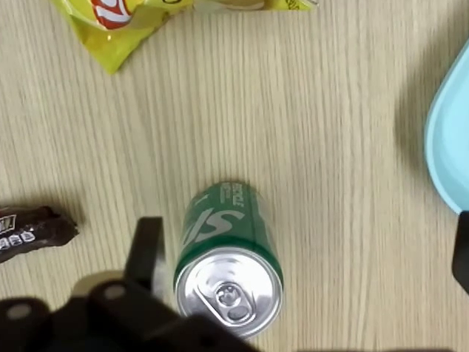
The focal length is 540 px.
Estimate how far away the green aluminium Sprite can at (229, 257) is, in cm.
27.3
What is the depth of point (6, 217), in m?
0.354
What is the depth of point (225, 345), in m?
0.088
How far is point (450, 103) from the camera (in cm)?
33.8
